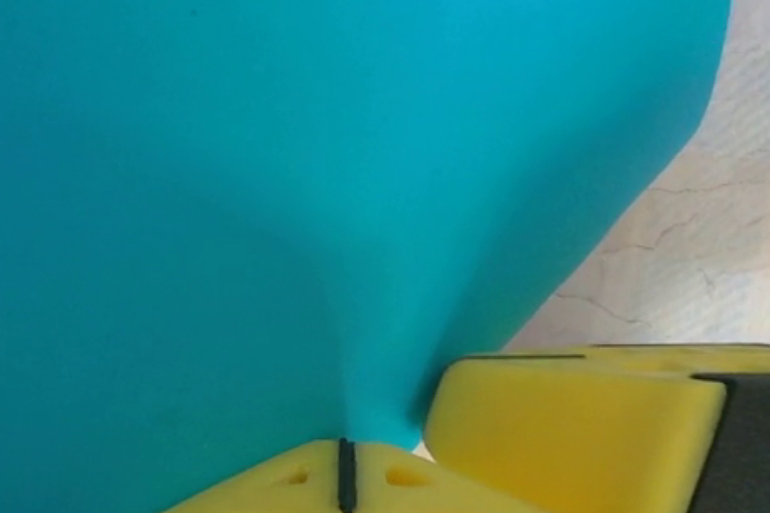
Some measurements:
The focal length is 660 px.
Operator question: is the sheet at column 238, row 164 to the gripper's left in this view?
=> yes
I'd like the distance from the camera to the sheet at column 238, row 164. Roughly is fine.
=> approx. 3 in
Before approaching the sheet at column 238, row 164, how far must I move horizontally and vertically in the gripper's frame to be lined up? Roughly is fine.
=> left: 1 in and up: 2 in
